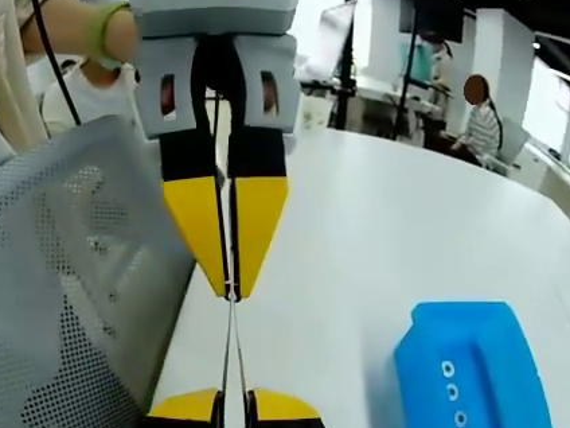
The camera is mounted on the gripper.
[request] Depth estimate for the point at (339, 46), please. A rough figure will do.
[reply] The scene depth at the point at (339, 46) is 64 centimeters.
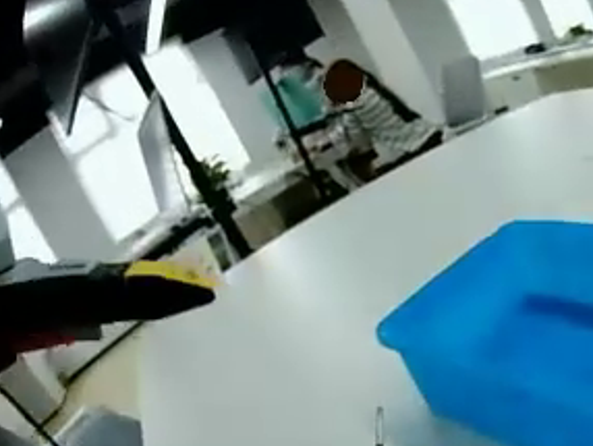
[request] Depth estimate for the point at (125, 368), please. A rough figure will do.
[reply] The scene depth at the point at (125, 368) is 319 centimeters.
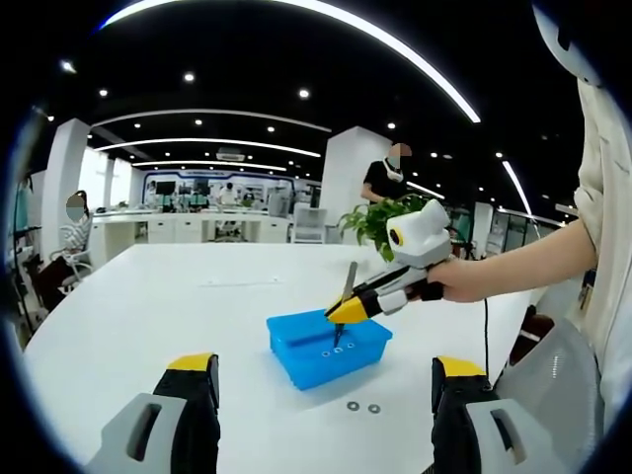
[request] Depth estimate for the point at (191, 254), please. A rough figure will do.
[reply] The scene depth at the point at (191, 254) is 75 centimeters.
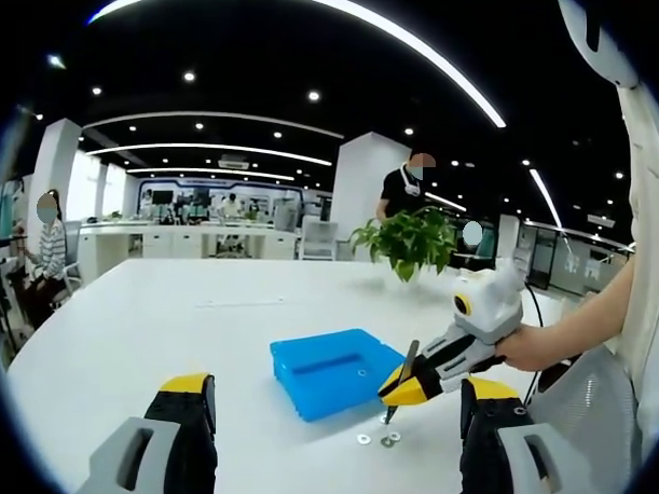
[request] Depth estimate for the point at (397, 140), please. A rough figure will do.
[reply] The scene depth at the point at (397, 140) is 353 centimeters.
